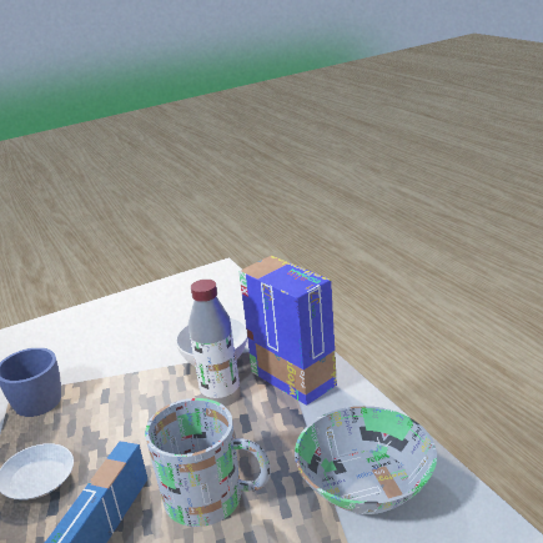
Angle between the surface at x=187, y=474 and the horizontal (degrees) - 89 deg
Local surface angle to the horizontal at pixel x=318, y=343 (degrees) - 90 deg
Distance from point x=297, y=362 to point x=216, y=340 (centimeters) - 9.8 centimetres
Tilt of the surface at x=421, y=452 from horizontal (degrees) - 60 deg
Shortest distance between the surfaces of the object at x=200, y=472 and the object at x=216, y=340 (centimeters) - 10.0 centimetres
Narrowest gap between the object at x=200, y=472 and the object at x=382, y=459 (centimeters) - 2.7 centimetres
